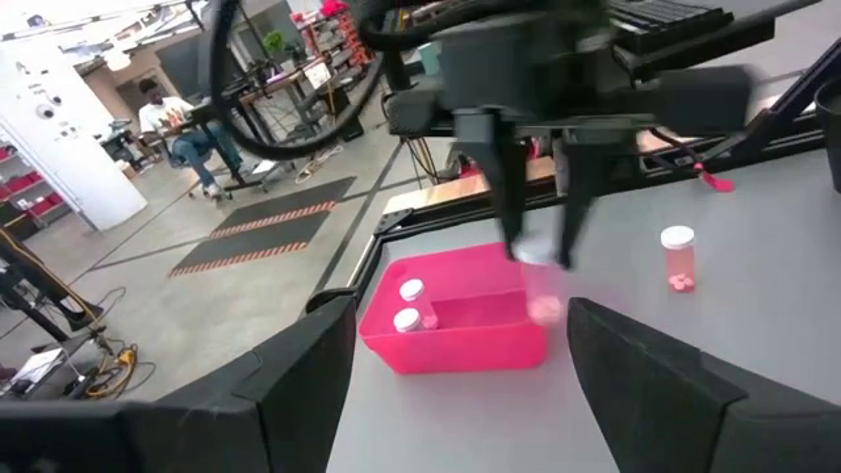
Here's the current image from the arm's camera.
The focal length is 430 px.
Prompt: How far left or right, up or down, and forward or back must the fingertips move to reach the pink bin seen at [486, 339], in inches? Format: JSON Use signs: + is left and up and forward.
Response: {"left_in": -1.8, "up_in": -6.3, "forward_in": 9.3}

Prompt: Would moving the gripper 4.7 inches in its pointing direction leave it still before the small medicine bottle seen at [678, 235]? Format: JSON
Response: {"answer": true}

